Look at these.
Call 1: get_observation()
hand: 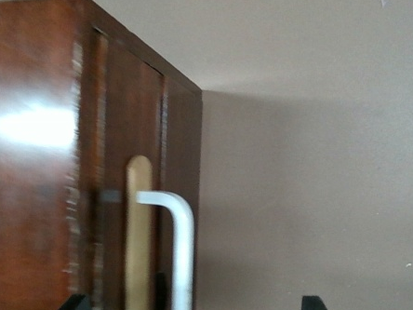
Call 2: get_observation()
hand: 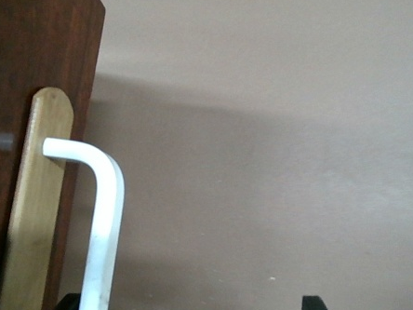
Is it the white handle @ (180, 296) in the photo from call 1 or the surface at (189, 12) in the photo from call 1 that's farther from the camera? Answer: The surface at (189, 12) in the photo from call 1.
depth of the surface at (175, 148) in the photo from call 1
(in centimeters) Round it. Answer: About 28 cm.
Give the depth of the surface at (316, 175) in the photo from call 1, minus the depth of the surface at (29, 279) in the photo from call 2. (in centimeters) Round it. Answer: 19 cm.
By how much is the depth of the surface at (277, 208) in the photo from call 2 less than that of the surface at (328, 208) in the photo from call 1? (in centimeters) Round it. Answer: 5 cm.
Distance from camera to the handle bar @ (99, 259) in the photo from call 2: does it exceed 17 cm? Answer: Nope.
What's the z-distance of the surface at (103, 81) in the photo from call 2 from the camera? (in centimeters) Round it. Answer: About 32 cm.
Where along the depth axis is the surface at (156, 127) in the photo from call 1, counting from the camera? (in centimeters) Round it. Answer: About 24 cm.
